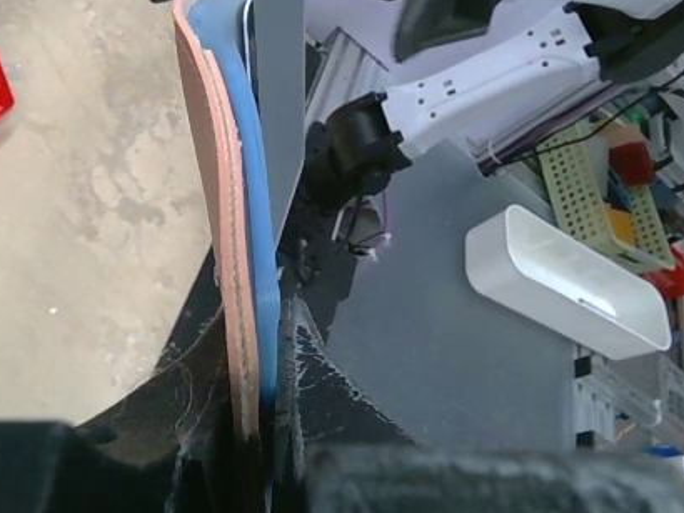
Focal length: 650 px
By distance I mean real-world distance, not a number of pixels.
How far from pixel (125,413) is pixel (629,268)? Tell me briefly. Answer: Approximately 108.4 cm.
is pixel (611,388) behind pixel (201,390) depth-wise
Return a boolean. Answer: True
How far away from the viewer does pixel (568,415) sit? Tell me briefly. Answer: Depth: 89.0 cm.
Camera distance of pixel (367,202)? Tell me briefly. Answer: 79.6 cm or so.
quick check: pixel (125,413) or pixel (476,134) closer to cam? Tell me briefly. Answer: That's pixel (125,413).
